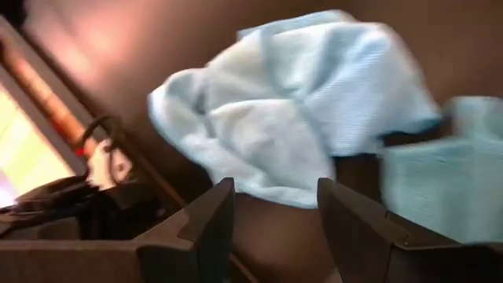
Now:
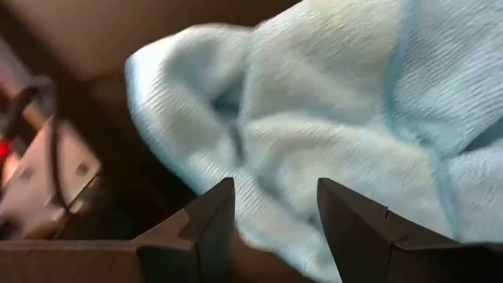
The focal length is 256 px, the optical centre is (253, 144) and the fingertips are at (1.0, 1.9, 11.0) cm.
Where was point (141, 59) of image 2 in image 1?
[154, 94]
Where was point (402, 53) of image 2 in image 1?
[270, 59]
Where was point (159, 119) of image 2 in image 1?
[167, 123]
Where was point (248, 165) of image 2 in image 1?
[216, 136]
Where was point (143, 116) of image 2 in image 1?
[158, 121]
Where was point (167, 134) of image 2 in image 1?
[171, 128]
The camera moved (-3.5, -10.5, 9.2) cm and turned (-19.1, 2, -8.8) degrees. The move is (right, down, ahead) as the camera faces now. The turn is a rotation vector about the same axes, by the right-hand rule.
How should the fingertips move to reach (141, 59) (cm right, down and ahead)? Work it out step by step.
Same point in image 1: (154, 94)
Lens distortion: small
Corrected for the turn = (154, 94) rotated by (19.1, -2, 8.8) degrees = (146, -25)
Disparity in y = -25 - 59 = -84 px
Pixels from centre = -25 - 144 = -169 px
Depth = (focal length * move down - pixels from centre * move ahead) / disparity = (256 * (-10.5) - (-169) * 9.2) / (-84) = (-2688 - (-1554.8)) / (-84) = -1133.2 / (-84) = 13.5 cm
Right of the camera = (x - centre x) * depth / focal length = (141 - 253) * 13.5 / 256 = -5.9 cm
Down from the camera = (y - centre y) * depth / focal length = (59 - 144) * 13.5 / 256 = -4.5 cm
From the fingertips = (right, down, depth) - fingertips = (-5.9, -4.5, 13.5) - (1.0, 1.9, 11.0) = (-6.9, -6.4, 2.5) cm
Would the fingertips close on that exact spot? no
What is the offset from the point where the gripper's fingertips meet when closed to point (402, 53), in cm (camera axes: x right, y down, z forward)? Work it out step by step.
Same point in image 1: (270, 59)
Lens distortion: small
Corrected for the turn = (270, 59) rotated by (19.1, -2, 8.8) degrees = (286, -47)
Disparity in x = 286 - 402 = -116 px
Pixels from centre = 286 - 253 = 33 px
Depth = (focal length * move right - pixels from centre * move ahead) / disparity = (256 * (-3.5) - 33 * 9.2) / (-116) = (-896 - 303.6) / (-116) = -1199.6 / (-116) = 10.3 cm
Right of the camera = (x - centre x) * depth / focal length = (402 - 253) * 10.3 / 256 = 6.0 cm
Down from the camera = (y - centre y) * depth / focal length = (53 - 144) * 10.3 / 256 = -3.7 cm
From the fingertips = (right, down, depth) - fingertips = (6.0, -3.7, 10.3) - (1.0, 1.9, 11.0) = (5.0, -5.6, -0.7) cm
Would the fingertips close on that exact spot? no
